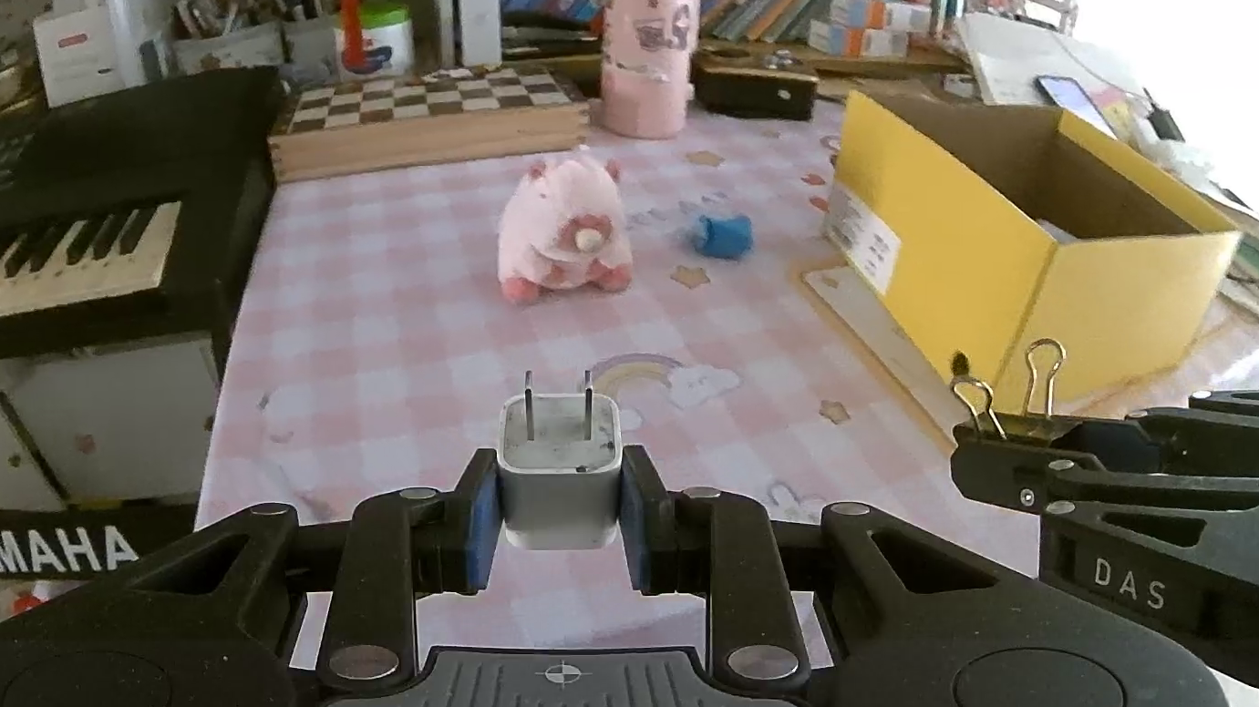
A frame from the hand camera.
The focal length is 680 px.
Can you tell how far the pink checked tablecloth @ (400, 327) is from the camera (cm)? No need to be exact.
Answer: Roughly 40 centimeters.
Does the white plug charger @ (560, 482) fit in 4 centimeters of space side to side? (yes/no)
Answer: yes
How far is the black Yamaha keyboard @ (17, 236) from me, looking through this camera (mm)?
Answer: Roughly 467 millimeters.
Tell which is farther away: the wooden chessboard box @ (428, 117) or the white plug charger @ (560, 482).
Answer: The farther one is the wooden chessboard box.
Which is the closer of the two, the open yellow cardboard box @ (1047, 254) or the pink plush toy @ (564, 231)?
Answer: I'd say the open yellow cardboard box.
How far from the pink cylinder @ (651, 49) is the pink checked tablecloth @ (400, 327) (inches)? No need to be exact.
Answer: Close to 14 inches.
